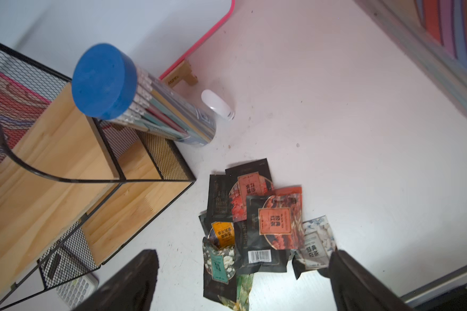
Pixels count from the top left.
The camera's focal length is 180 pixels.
forward TCP travel left to the whiteboard at x=157, y=30 - 0.285 m
jaw alignment to the whiteboard at x=157, y=30 - Left by 0.153 m, then up by 0.134 m
